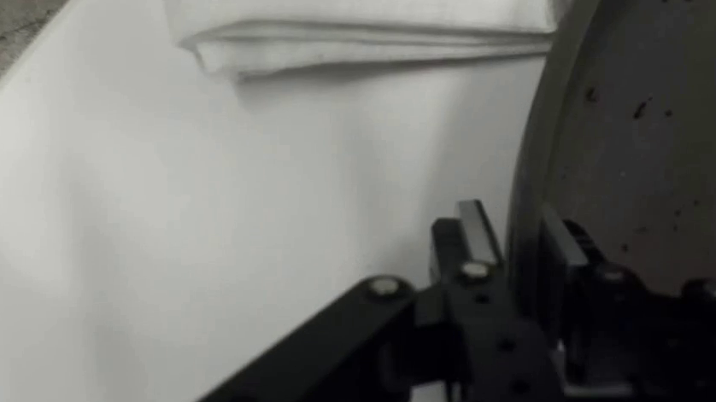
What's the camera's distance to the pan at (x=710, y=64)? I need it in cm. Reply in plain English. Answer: From the viewpoint of this photo, the pan at (x=710, y=64) is 19.2 centimeters away.
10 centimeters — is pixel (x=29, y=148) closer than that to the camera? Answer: no
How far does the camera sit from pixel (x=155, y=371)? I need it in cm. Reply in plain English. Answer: From the viewpoint of this photo, pixel (x=155, y=371) is 18.7 centimeters away.
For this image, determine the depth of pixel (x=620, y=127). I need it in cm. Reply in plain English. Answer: Along the camera's viewing axis, pixel (x=620, y=127) is 18.7 centimeters out.
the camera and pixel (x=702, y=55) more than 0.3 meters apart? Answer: no
